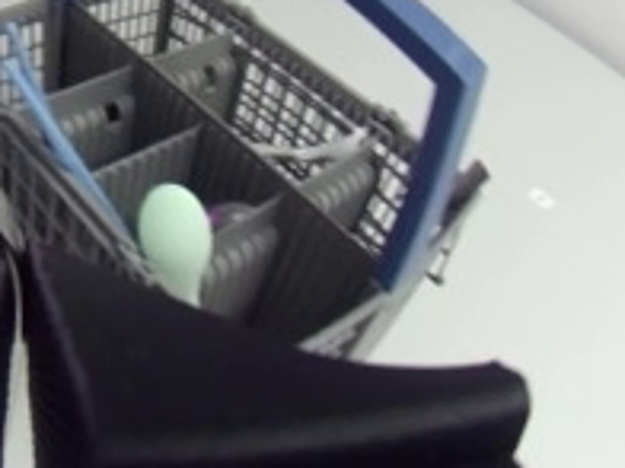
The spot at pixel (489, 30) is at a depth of 68.9 cm.
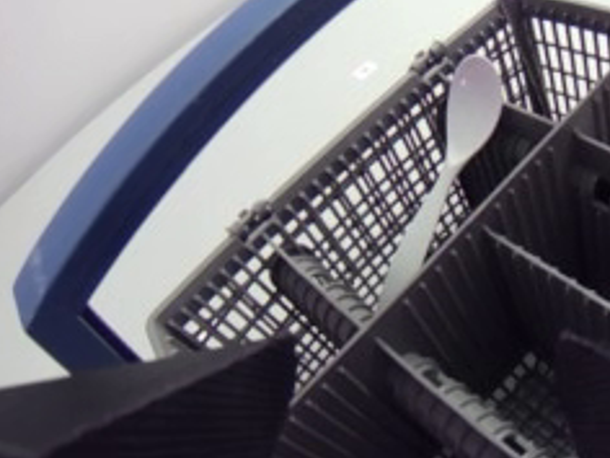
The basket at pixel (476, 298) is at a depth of 19.3 cm.
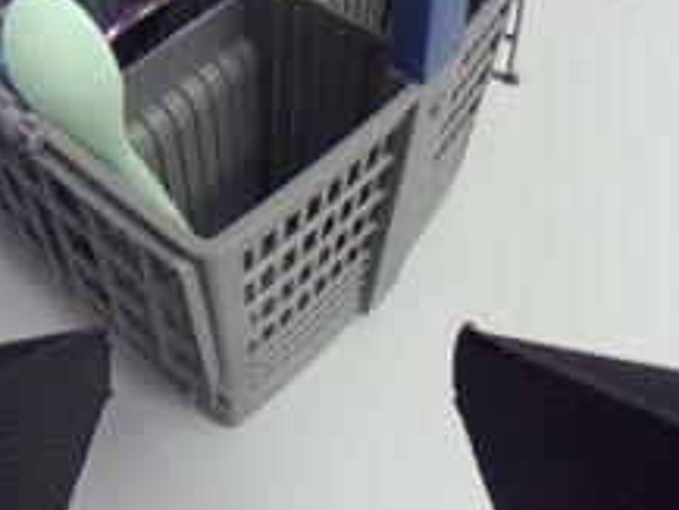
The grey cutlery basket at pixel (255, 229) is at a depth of 13.8 cm.
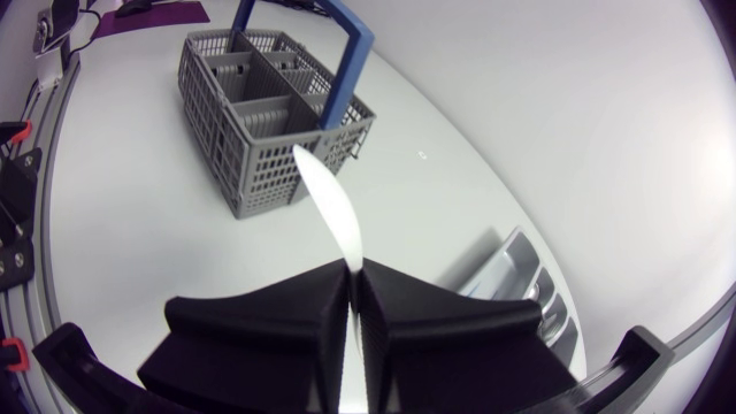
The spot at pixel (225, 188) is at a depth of 24.7 cm.
